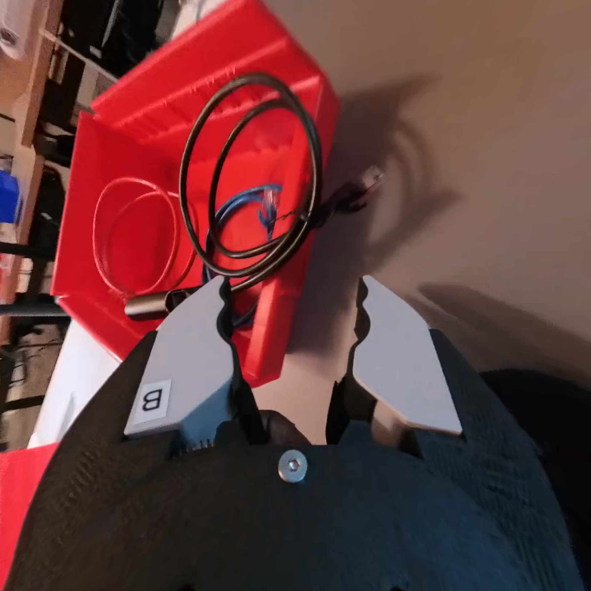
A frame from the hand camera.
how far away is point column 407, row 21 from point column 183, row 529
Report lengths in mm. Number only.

290

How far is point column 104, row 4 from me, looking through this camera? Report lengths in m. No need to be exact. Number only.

1.06

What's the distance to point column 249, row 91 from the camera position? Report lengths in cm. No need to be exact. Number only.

18

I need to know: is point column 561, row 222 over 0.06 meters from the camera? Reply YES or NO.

YES

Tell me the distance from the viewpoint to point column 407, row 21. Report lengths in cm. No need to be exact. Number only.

18

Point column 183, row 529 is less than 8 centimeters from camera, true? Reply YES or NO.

YES

